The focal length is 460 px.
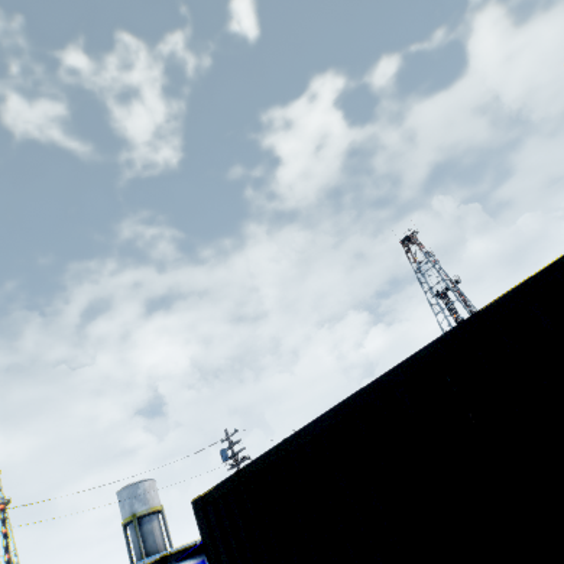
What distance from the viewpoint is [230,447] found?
3162 cm

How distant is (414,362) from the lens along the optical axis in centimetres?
447

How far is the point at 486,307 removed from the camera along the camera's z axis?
4.00m

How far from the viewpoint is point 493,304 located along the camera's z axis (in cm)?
396
